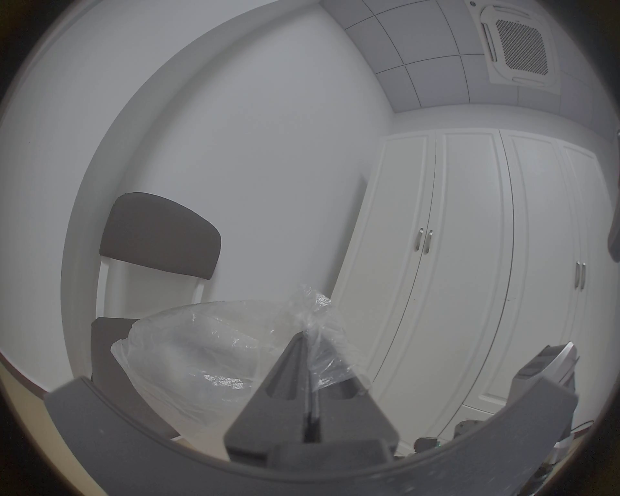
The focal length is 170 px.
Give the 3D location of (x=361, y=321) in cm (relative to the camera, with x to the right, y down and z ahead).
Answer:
(24.6, 35.8, 76.1)

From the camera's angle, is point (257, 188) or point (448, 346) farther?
point (257, 188)

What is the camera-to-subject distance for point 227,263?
69.8 cm

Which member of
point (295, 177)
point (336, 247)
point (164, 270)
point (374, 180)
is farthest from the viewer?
point (336, 247)

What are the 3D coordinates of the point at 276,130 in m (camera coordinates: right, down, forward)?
(-0.170, -0.591, 0.722)

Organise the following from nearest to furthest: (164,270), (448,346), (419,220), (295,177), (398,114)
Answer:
(164,270)
(448,346)
(419,220)
(295,177)
(398,114)

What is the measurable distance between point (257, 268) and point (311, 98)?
1044 mm

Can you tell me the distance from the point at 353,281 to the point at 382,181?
0.61 metres

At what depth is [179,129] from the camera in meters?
0.44

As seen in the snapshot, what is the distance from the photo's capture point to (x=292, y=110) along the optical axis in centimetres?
74.8

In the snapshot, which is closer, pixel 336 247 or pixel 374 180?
pixel 374 180

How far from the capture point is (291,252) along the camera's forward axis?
3.074 ft

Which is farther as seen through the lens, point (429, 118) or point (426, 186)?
point (429, 118)

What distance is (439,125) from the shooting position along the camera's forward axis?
1171 mm

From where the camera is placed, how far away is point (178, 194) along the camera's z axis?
507 mm

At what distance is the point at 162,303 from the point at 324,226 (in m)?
0.95

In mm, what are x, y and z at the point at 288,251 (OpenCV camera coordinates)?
(-124, 13, 922)

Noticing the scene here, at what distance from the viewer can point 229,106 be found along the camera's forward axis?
1.775 ft

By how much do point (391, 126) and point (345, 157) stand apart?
1.12 meters

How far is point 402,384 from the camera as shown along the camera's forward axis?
53.2 cm

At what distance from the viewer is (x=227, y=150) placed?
0.60 m

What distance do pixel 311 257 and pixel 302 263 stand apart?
79mm

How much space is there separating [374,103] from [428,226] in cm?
147.1
